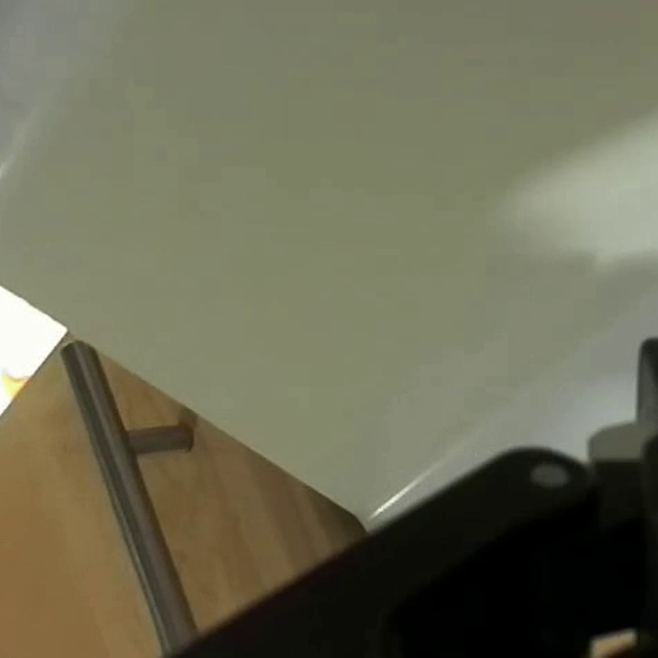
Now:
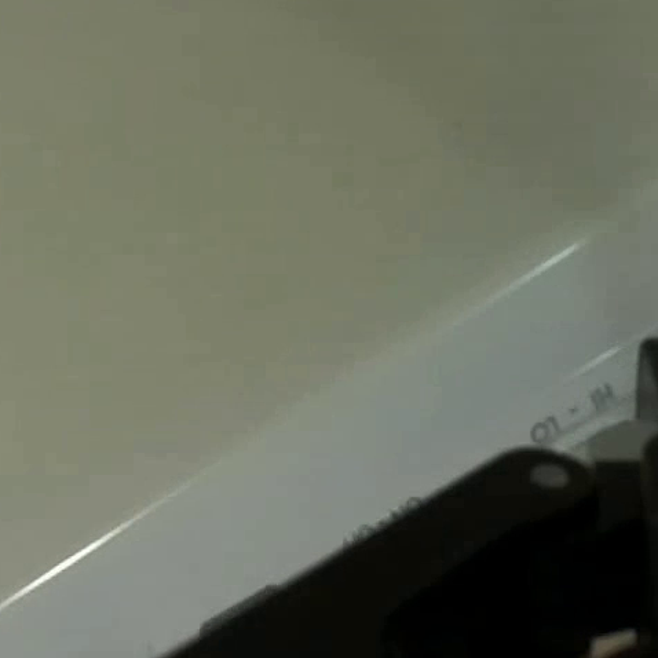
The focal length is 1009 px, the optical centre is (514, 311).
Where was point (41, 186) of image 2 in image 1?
[552, 59]
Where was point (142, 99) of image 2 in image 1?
out of view
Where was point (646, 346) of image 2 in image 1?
on the gripper
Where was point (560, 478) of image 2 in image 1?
on the gripper
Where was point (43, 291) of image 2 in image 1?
[541, 153]
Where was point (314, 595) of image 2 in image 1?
on the gripper
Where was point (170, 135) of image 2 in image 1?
out of view
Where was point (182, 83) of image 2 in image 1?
out of view
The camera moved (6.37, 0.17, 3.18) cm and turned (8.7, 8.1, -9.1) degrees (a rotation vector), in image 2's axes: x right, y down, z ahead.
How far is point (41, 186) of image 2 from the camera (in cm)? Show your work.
Match in image 1: (552, 59)
Lens distortion: small
Without the rotation = (552, 59) rotated by (-8.7, -8.1, 9.1) degrees = (437, 214)
Disparity in x = 437 - 41 = 396 px
Pixels from centre = 437 - 514 = -77 px
Depth = (focal length * move right - pixels from centre * move ahead) / disparity = (1009 * 6.37 - (-77) * 3.18) / 396 = (6427.33 - (-244.86)) / 396 = 6672.19 / 396 = 16.8 cm
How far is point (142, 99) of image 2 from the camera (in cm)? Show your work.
Match in image 1: out of view, so can't triangulate
Depth by eye ~ 16.2 cm
